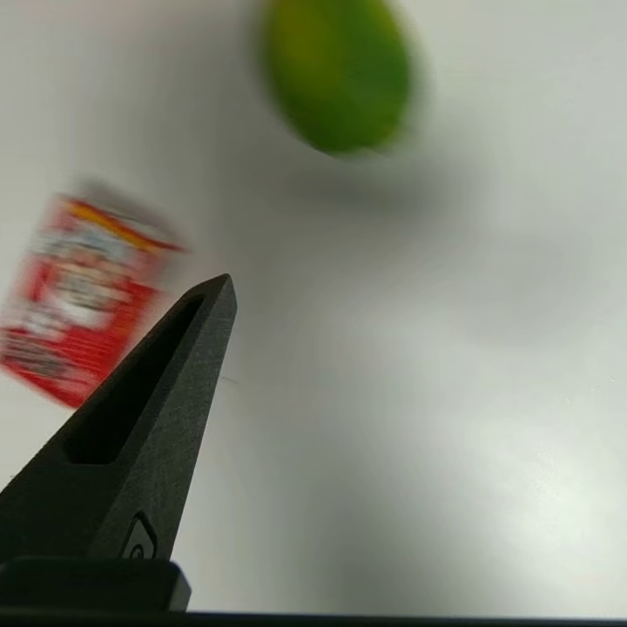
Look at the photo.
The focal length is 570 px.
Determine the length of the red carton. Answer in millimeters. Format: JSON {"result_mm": 86}
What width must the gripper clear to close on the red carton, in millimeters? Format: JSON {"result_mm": 56}
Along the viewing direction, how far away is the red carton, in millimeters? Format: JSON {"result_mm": 249}
